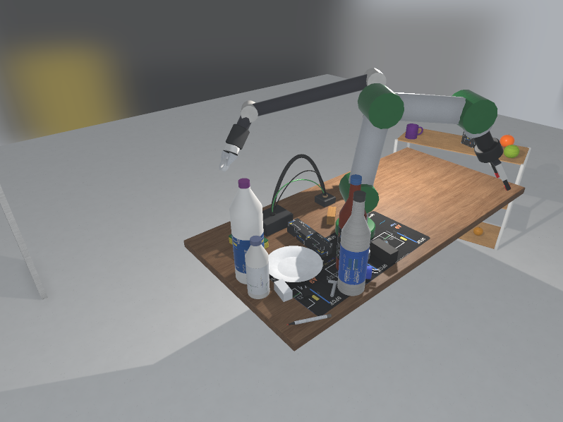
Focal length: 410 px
the pen at x=310, y=319 distance from lens (centimeters): 103.5
pixel x=271, y=251 distance to camera (centimeters): 129.7
pixel x=245, y=282 distance from lens (centimeters): 116.1
the bottle at x=245, y=225 z distance from camera (centimeters): 105.8
